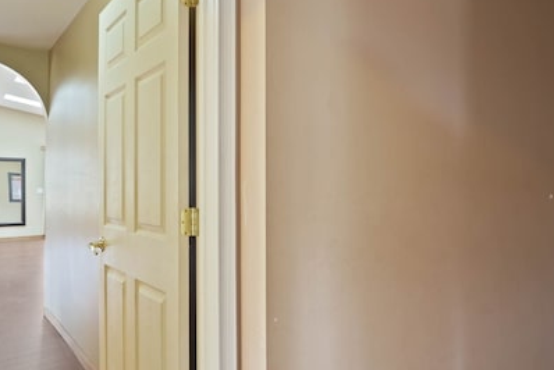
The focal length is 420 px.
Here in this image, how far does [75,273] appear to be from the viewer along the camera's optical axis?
305 cm

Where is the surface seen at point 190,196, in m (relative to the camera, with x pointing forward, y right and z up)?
(1.39, -0.29, -0.04)

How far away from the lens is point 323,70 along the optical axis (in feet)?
4.46

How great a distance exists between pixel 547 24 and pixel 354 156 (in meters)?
1.50

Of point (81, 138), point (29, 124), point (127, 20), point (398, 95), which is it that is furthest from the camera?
point (29, 124)

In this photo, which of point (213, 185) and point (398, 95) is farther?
point (398, 95)

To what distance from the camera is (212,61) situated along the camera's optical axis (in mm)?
1290

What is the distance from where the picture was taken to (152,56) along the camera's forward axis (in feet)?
5.16

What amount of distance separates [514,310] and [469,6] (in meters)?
1.39

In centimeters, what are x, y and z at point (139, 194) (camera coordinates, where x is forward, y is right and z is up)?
(165, -53, -4)

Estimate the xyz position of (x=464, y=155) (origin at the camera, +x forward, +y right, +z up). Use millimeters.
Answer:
(1750, 790, 126)

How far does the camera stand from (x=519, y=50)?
1978 millimetres

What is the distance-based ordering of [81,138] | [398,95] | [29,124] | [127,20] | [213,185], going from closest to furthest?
1. [213,185]
2. [398,95]
3. [127,20]
4. [81,138]
5. [29,124]

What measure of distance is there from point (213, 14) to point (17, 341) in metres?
3.26

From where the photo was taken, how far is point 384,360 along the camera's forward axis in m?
1.50

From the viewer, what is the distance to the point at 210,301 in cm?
130

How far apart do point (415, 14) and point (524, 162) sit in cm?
94

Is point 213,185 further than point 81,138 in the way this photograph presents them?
No

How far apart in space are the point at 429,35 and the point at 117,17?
4.42 ft

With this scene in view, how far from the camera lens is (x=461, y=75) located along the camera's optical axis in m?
1.74

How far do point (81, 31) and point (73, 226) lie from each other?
4.59ft

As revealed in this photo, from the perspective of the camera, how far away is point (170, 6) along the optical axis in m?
1.46

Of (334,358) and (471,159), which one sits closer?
(334,358)
